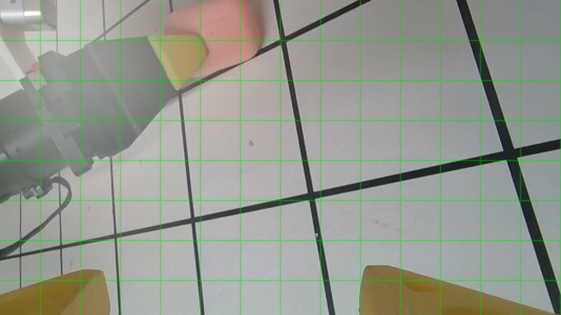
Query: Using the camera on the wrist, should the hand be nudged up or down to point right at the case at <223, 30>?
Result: up
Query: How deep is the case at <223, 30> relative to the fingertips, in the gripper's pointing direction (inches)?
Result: approx. 8.3 inches
